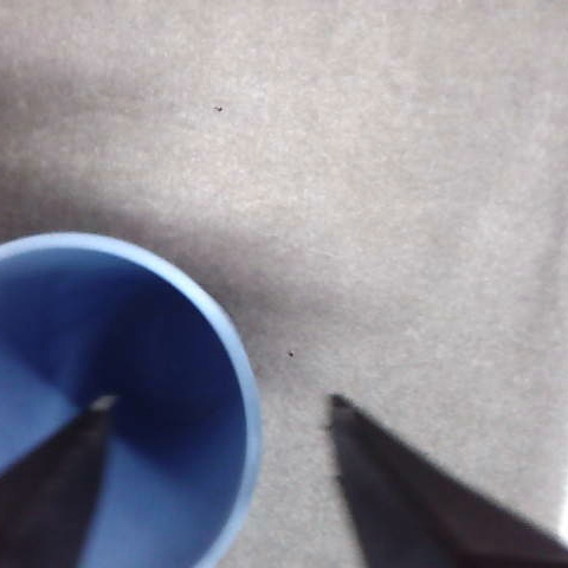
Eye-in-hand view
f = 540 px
am I lined up on the cup located at (53, 322) to within 2 cm
Return JSON.
Answer: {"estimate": false}
what's the forward distance to the cup located at (53, 322) from the fingertips along the approach axis
Give it in centimeters. Return JSON.
Answer: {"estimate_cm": 5.8}
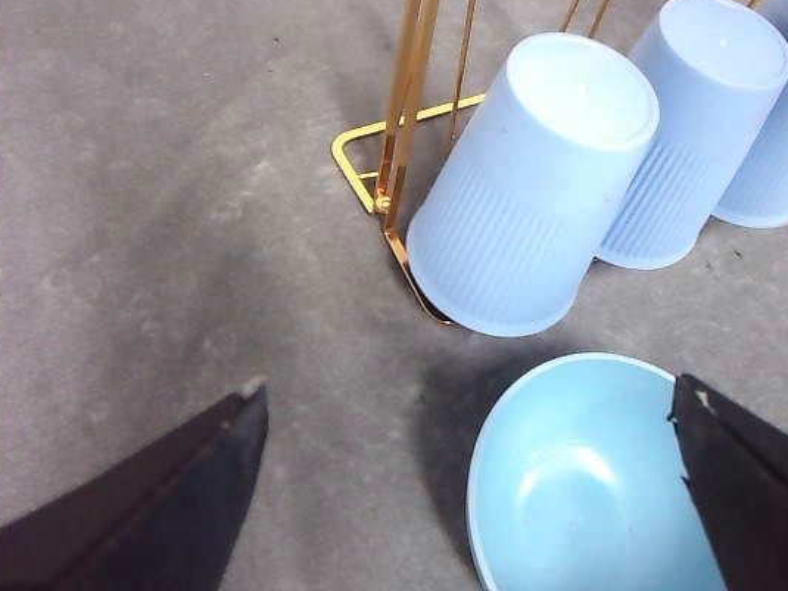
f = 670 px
am I lined up on the cup located at (508, 229) to within 3 cm
Return JSON.
Answer: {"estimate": true}
what's the forward distance to the cup located at (508, 229) from the fingertips along the approach axis
Give it in centimeters. Return JSON.
Answer: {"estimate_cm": 13.2}
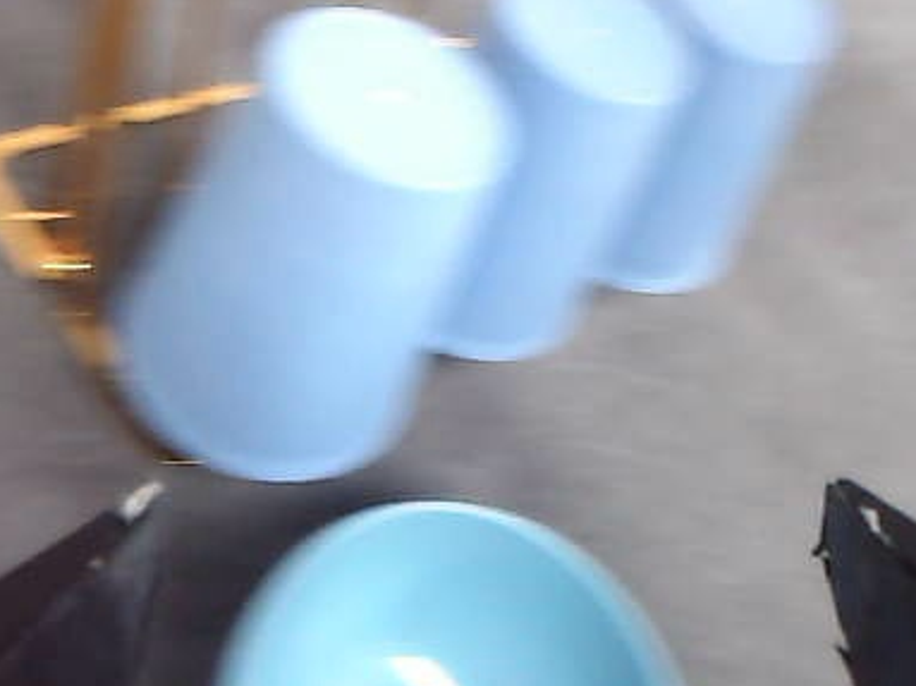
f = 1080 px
what's the forward distance to the bowl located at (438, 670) from the fingertips along the approach axis
Give it in centimeters. Return JSON.
Answer: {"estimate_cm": 14.7}
